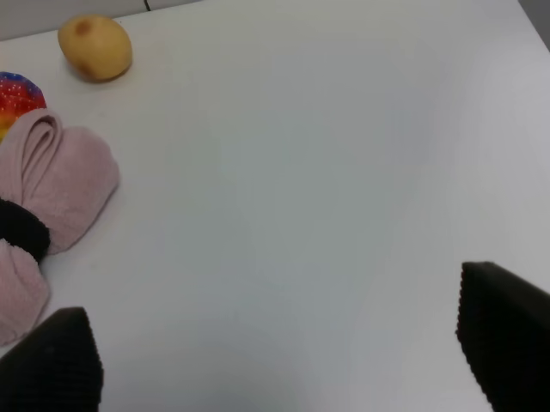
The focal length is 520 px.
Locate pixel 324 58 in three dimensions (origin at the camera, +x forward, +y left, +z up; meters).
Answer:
(0.489, -0.048, 0.142)

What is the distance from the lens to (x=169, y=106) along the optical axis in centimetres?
47.6

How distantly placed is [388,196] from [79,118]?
0.956ft

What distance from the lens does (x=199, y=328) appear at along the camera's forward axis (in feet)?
1.086

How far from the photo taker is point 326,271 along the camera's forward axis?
34.3 centimetres

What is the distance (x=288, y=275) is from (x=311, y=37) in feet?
0.901

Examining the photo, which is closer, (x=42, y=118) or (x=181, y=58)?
(x=42, y=118)

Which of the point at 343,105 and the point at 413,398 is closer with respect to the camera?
the point at 413,398

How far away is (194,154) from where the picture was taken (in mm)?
431

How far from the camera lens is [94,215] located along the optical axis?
38.9 centimetres

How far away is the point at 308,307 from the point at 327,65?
0.250m

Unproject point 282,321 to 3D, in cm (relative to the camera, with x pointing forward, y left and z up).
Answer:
(32.6, -0.6, -7.1)

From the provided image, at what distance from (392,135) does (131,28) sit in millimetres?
322

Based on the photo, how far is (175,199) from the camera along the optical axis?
0.402 m

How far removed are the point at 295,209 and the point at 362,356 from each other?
0.120m

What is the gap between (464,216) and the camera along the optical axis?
35.6cm

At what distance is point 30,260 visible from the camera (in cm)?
33.7

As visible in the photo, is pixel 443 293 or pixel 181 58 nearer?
pixel 443 293

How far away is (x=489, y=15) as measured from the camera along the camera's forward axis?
0.498 meters

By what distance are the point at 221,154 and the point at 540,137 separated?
0.808 ft

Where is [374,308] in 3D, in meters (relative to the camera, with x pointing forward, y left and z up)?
(0.322, -0.063, -0.062)
